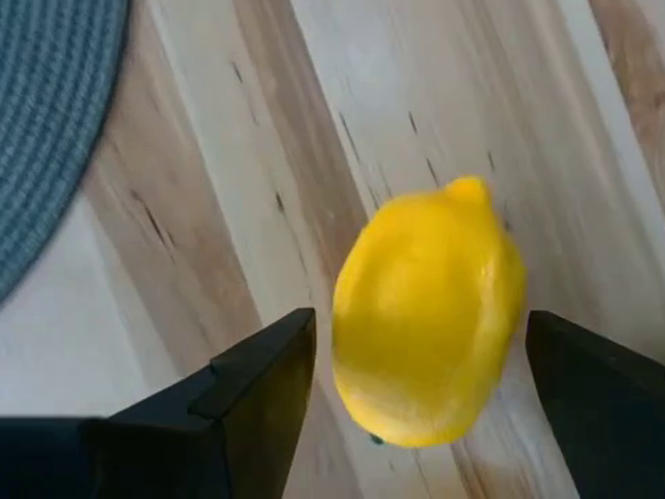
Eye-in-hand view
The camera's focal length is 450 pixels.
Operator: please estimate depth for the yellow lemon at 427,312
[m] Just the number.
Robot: 0.103
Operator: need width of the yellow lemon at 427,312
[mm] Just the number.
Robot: 44
